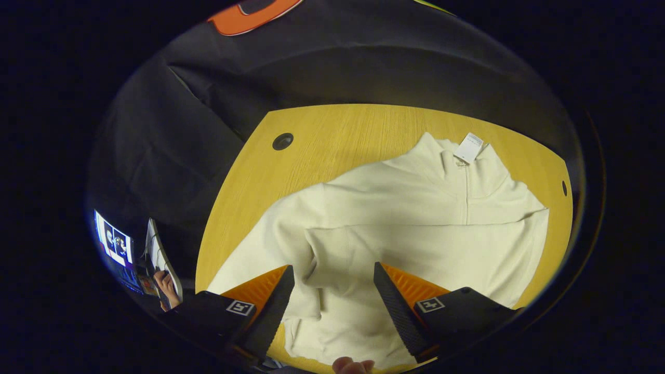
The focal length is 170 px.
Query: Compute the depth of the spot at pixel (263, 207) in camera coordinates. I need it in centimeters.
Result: About 30.6 cm.
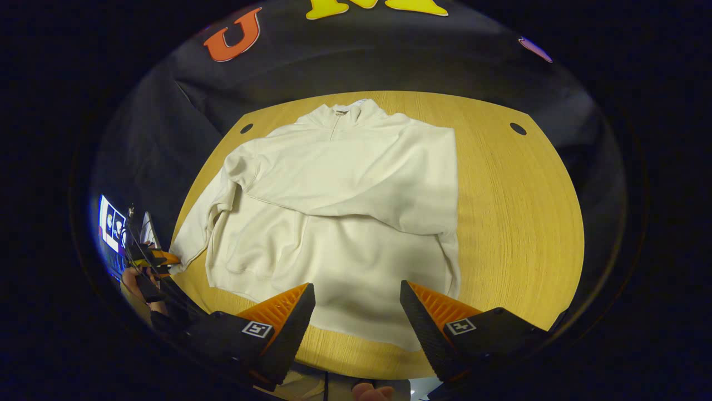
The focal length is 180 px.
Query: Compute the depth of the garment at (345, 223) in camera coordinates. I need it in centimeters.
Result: About 25.4 cm.
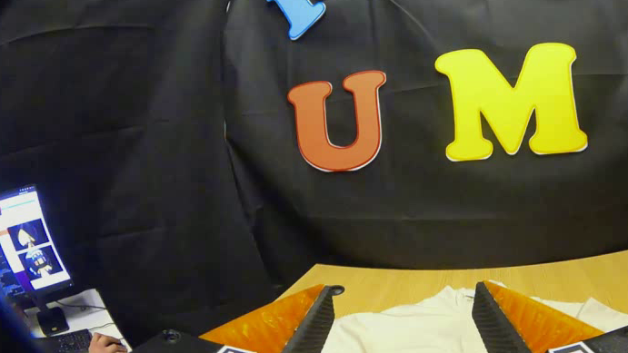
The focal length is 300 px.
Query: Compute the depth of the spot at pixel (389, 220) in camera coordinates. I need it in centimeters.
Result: About 72.6 cm.
